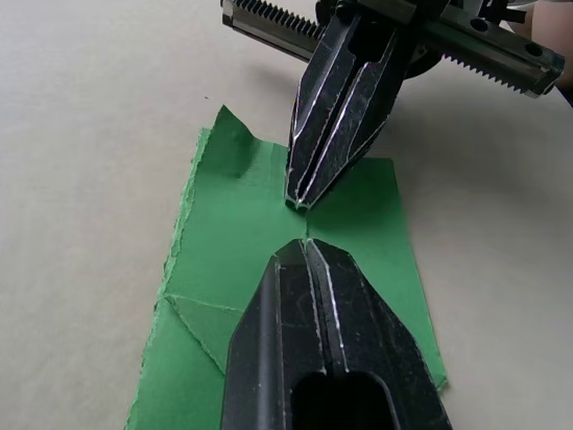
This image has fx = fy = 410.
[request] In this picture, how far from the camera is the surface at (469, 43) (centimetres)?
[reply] 13.9cm
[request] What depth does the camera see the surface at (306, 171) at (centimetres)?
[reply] 12.7cm
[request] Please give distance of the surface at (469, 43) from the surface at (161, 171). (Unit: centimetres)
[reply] 10.9cm
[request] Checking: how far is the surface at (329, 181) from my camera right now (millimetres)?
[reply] 124mm
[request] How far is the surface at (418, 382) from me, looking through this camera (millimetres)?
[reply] 59mm
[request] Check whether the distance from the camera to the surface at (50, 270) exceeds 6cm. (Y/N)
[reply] Y
